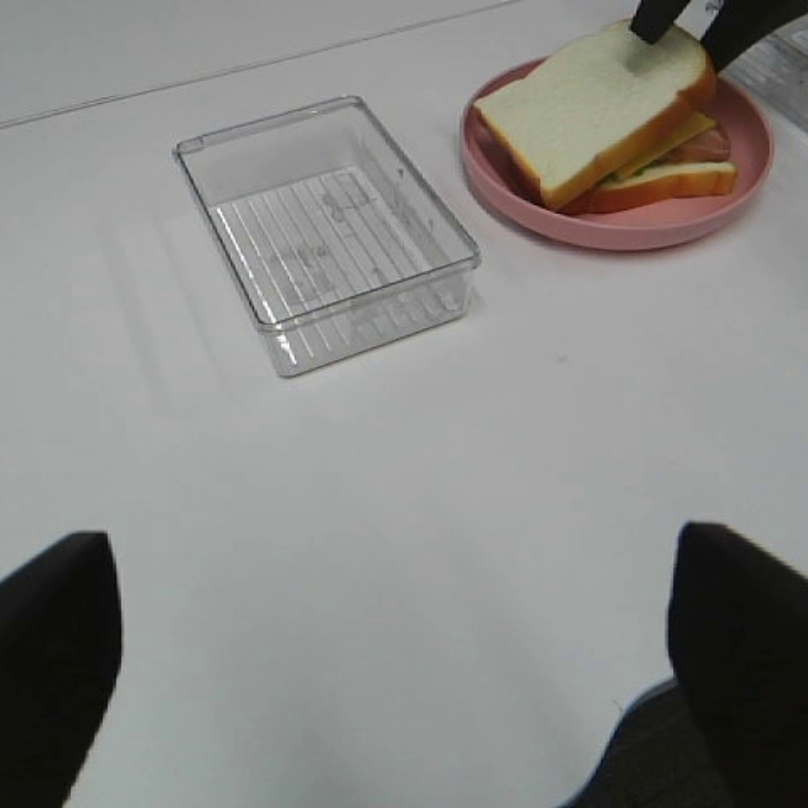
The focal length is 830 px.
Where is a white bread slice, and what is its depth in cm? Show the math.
Location: (610, 93)
Edges: (513, 157), (693, 38)
Span in the image = sqrt((693 - 513)^2 + (157 - 38)^2) = 216 px
Physical span ≈ 13.6 cm
Depth = focal length * physical span / span in the image = 830 * 13.6 / 216 = 52.3 cm
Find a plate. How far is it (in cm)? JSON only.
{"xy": [667, 223], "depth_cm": 54.8}
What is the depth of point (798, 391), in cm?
45.7
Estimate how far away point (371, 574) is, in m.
0.393
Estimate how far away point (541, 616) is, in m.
0.377
